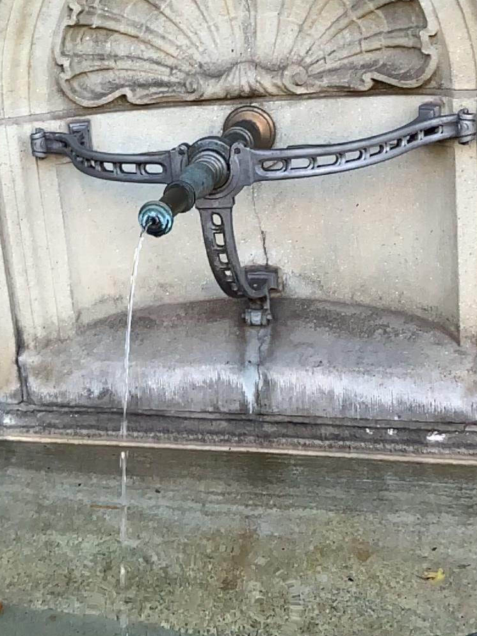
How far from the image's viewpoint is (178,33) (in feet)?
5.85

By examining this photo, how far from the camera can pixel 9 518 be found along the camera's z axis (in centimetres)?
203

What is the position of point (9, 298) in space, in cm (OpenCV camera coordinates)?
(-43, -4, 191)

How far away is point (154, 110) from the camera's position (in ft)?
5.97

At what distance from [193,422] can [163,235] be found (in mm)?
353

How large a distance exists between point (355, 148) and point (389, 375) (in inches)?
16.7

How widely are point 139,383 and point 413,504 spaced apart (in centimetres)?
53

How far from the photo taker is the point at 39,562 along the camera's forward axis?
6.42ft

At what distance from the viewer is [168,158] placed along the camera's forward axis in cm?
166

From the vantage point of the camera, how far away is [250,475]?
1932 mm

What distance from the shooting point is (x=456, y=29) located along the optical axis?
5.16 ft

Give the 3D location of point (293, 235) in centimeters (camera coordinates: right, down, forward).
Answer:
(10, -15, 186)

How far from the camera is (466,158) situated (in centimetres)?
165

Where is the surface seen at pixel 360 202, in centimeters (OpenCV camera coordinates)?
(21, -20, 180)

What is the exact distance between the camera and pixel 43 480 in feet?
6.59
